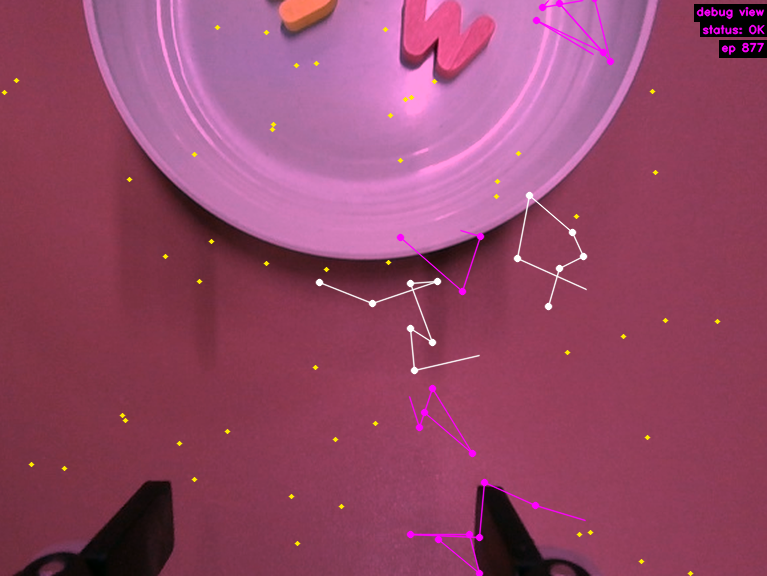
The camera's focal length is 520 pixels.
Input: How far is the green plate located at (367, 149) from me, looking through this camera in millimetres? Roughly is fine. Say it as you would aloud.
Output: Two hundred three millimetres
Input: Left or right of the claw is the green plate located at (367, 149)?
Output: Right
